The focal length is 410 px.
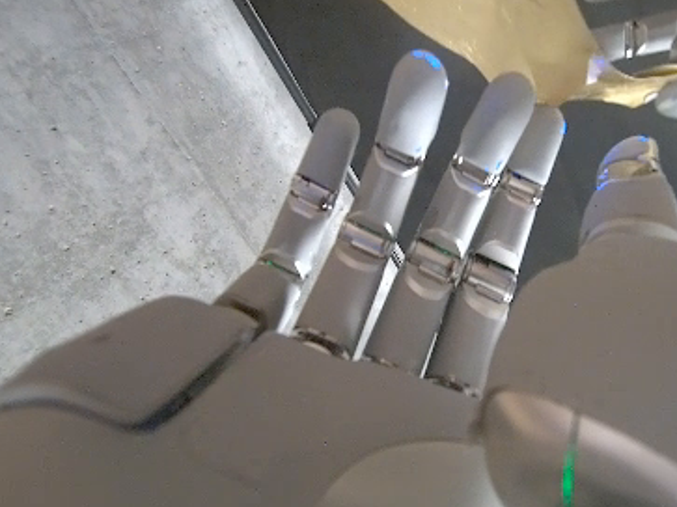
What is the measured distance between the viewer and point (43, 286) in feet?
1.811

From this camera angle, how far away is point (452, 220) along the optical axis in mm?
118

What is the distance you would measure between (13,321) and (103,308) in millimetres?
83

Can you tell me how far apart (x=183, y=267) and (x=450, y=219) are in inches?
24.05

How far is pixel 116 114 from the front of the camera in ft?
2.075

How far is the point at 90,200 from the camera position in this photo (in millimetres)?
598

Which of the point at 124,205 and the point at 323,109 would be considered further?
the point at 323,109

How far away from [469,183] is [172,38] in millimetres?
710

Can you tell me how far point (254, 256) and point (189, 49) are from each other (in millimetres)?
318

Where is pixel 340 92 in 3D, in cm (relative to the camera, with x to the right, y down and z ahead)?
(1.0, -25.6, 73.5)

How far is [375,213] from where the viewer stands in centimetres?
12.0

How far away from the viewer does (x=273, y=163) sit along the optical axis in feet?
2.709

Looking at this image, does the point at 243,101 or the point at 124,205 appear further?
the point at 243,101

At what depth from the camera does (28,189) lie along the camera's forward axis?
0.555 meters

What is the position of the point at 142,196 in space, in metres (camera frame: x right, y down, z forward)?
(-0.259, -0.071, 0.644)

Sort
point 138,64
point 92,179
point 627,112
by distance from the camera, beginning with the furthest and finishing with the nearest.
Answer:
point 138,64 > point 92,179 > point 627,112

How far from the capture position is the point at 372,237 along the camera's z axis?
119 mm

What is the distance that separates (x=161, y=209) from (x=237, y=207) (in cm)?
12.6

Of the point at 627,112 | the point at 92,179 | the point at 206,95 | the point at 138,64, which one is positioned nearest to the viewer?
the point at 627,112

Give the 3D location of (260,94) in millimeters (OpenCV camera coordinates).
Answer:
(-135, -272, 822)

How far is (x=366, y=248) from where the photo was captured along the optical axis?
0.387 ft

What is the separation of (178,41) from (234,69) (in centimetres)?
9.7

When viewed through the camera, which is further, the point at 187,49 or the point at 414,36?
the point at 187,49
